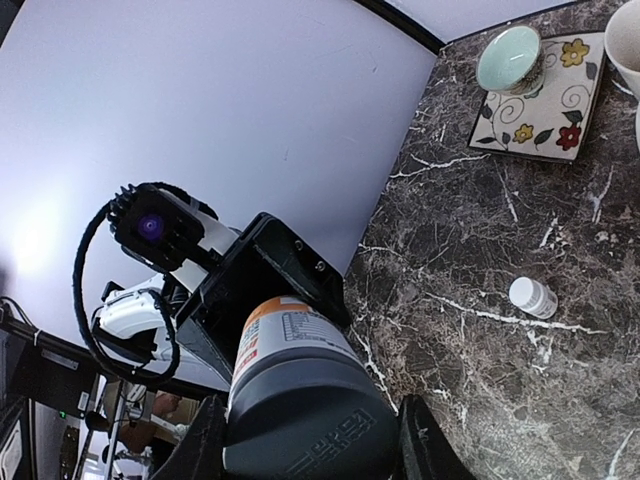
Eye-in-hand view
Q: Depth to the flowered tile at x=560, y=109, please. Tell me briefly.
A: Looks like 13.3 in.
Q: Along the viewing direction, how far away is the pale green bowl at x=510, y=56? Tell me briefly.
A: Maybe 15.6 in.
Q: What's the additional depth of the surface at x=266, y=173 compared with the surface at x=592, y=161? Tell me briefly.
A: Around 16.0 in, I think.
